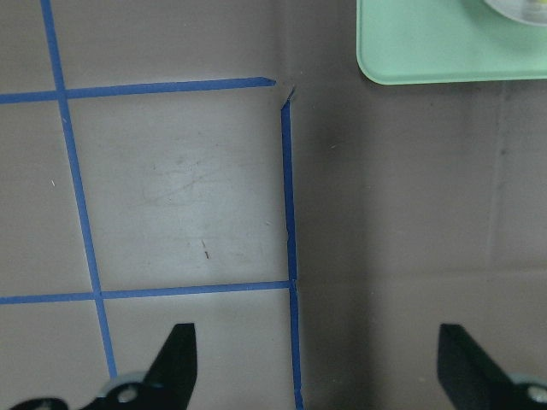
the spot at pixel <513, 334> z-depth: 51.0 centimeters.
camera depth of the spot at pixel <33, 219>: 46.3 centimeters.
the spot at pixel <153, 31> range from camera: 41.6 centimeters.
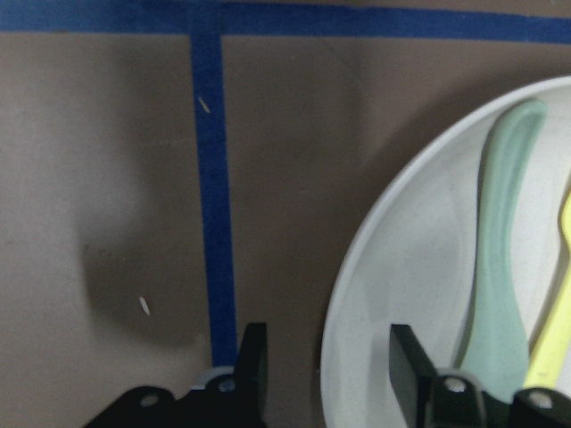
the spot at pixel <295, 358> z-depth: 17.7 centimeters.
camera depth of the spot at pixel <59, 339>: 14.7 centimeters.
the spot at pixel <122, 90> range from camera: 13.4 centimeters.
